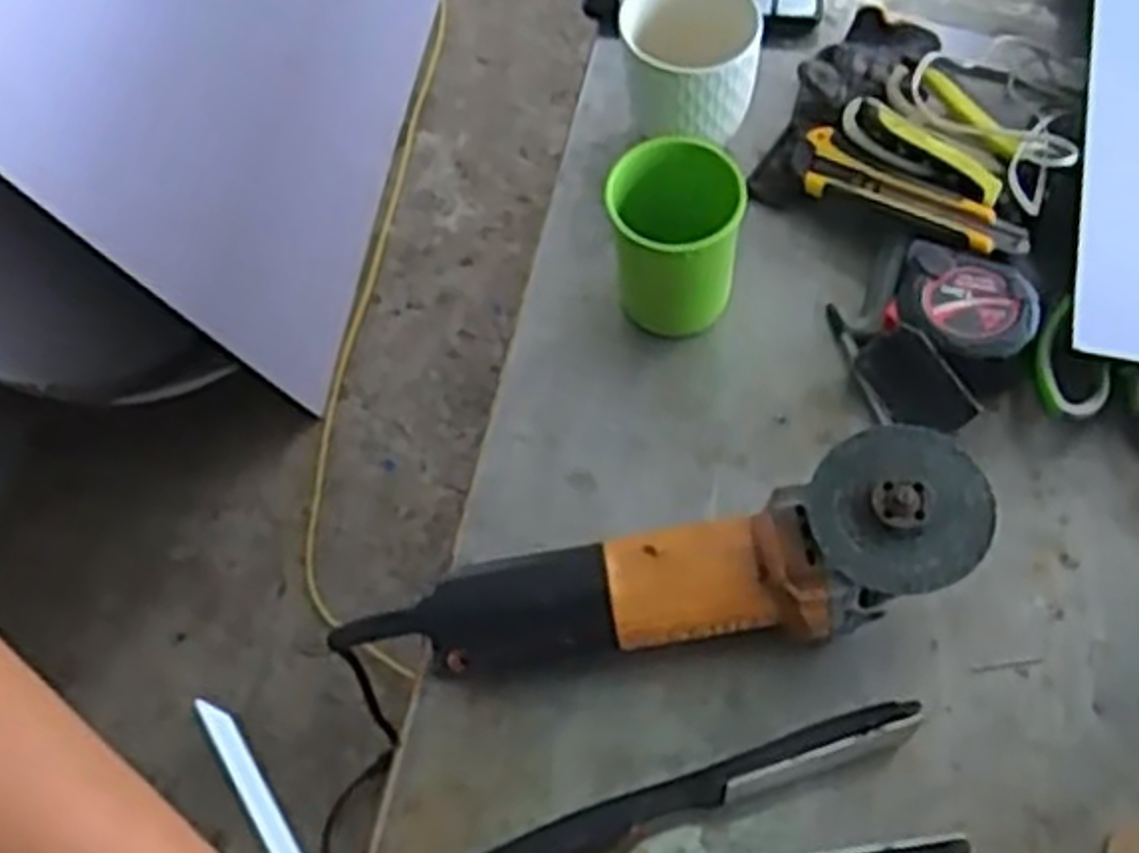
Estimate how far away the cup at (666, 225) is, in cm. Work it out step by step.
Opposite edges: (673, 135), (673, 339)
Physical size ≈ 11.9 cm
Apparent size = 339 − 135 = 204 px
Focal length ≈ 1250 px
Distance from the camera = focal length × physical size / apparent size = 1250 × 11.9 / 204 = 72.9 cm
